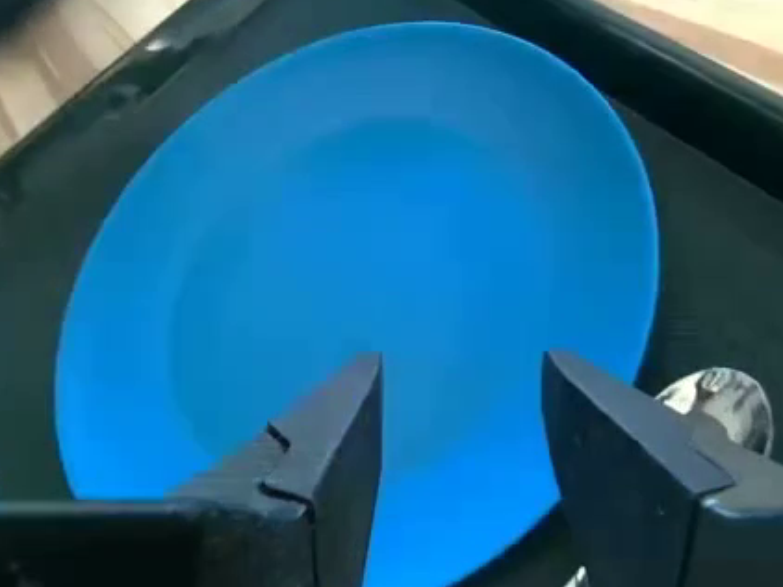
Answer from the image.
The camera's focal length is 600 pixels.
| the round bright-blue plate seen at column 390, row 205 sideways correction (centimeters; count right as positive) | -2.0 |
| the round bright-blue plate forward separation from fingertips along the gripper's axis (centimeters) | 15.5 |
